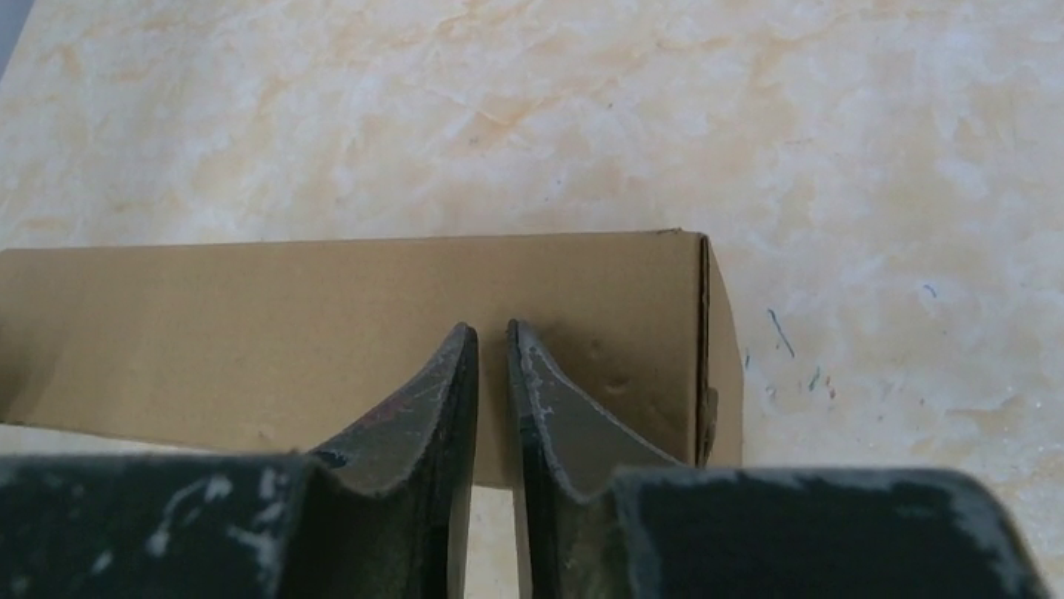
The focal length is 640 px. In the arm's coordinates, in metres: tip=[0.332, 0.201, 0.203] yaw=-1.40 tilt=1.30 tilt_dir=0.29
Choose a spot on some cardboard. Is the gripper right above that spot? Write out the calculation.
Cardboard: at (220, 347)
Where the gripper would land: (497, 338)
Gap right in the image ≈ -0.086 m
Gap up in the image ≈ 0.006 m
Image right, in the arm's axes = (cos(yaw), sin(yaw)) = (cos(-1.40), sin(-1.40)) = (0.170, -0.985)
Image up, in the arm's axes = (-sin(yaw), cos(yaw)) = (0.985, 0.170)
Move = gap right × image right + gap up × image up = -0.086 × (0.170, -0.985) + 0.006 × (0.985, 0.170) = (-0.009, 0.086) m
Target = tip + move = (0.332, 0.201) + (-0.009, 0.086) = (0.323, 0.287) m
Distance to move = √((-0.009)² + 0.086²) = 0.086 m
Lined up (within 0.02 m)? 0.086 ≥ 0.02, so no
